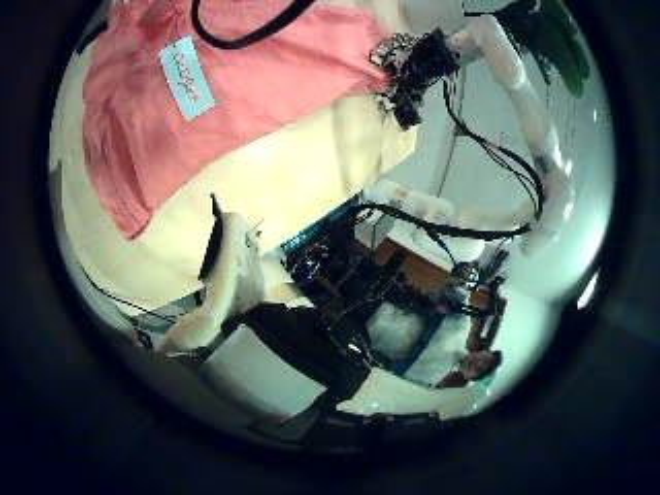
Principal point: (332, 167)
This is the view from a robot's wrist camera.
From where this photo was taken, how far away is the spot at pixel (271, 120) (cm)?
about 20.0 cm
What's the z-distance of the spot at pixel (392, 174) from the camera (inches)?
about 56.8 in
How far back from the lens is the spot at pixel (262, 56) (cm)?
about 16.1 cm
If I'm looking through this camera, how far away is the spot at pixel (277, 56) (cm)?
about 17.3 cm
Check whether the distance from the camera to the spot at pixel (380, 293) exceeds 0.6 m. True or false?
false
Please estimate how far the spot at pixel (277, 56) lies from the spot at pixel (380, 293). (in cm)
about 50.2 cm
